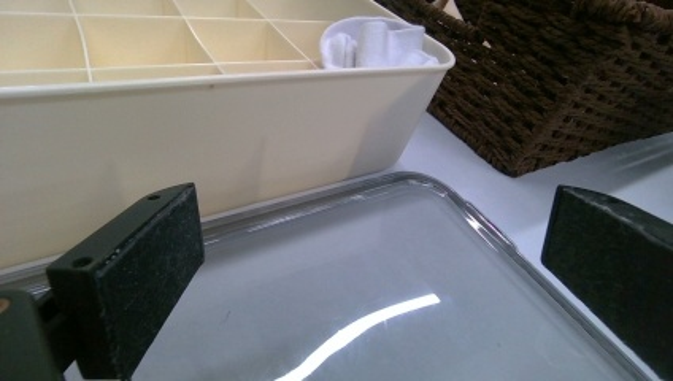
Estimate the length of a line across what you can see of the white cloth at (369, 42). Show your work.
Real size ≈ 6.0 cm
Edges: (321, 44), (422, 40)
Apparent size = √((422 − 321)² + (44 − 40)²) = 101 px
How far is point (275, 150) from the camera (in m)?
0.159
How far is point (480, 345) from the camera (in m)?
0.153
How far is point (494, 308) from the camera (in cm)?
16.8
